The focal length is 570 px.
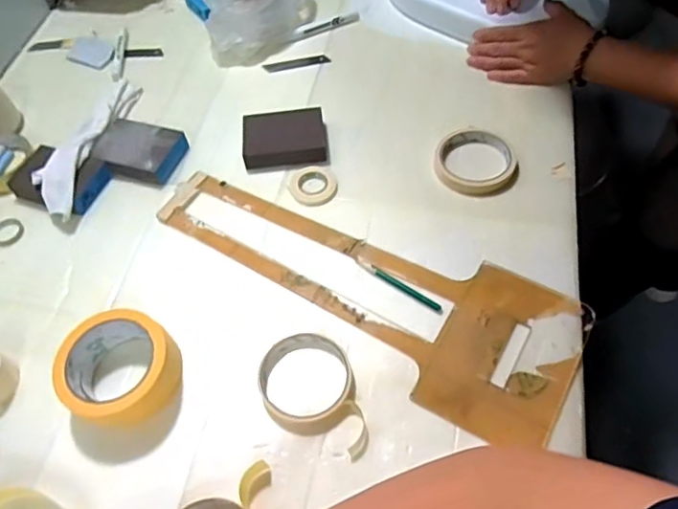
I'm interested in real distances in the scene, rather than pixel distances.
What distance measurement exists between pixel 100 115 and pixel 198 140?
0.135 meters

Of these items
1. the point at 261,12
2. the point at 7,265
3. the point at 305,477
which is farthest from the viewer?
the point at 261,12

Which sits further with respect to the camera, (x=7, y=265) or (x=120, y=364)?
(x=7, y=265)

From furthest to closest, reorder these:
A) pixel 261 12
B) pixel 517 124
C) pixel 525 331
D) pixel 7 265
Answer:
pixel 261 12, pixel 517 124, pixel 7 265, pixel 525 331

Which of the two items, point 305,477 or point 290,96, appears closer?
point 305,477

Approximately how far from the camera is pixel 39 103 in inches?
30.03

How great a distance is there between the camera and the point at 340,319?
559 mm

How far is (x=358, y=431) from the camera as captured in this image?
0.496 metres

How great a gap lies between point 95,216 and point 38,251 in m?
0.070

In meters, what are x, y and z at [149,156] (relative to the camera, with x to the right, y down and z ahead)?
(-0.223, -0.116, 0.670)

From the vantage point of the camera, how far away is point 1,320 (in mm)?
576

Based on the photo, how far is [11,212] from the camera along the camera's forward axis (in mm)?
664

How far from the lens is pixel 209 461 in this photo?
501mm

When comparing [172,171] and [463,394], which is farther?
[172,171]

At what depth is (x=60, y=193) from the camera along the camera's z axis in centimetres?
64.3

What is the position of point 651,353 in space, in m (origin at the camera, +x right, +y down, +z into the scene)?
(0.670, 0.212, 1.217)

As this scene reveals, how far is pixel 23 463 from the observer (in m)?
0.498

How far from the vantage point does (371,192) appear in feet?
2.128

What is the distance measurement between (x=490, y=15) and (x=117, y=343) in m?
0.614

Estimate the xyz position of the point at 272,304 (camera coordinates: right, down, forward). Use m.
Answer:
(-0.068, 0.051, 0.578)

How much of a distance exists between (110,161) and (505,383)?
49.9 centimetres

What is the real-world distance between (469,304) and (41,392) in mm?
419

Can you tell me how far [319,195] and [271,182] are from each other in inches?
2.41
